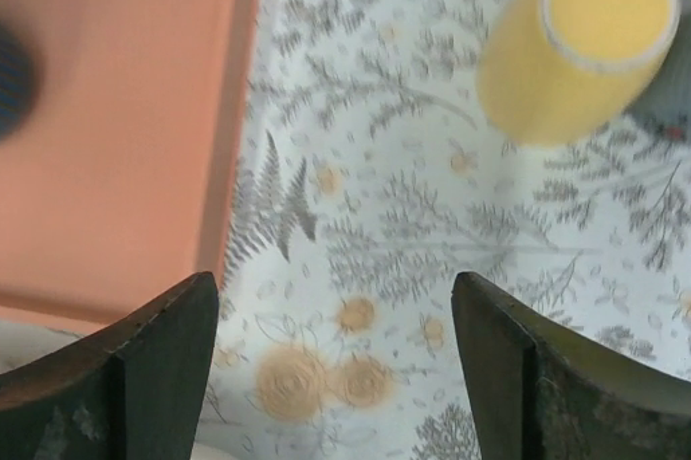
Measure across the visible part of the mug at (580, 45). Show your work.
True size ~ 7.3 cm
Opposite edges: (499, 17), (655, 71)
Apparent size = sqrt((655 - 499)**2 + (71 - 17)**2) = 165 px
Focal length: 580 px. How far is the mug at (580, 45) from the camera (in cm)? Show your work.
Distance from the camera = focal length * true size / apparent size = 580 * 7.3 / 165 = 25.7 cm
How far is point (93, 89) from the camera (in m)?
0.350
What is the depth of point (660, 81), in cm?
28.9
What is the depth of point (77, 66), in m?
0.352
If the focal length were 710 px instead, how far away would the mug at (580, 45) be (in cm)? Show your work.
Distance from the camera = focal length * true size / apparent size = 710 * 7.3 / 165 = 31.4 cm
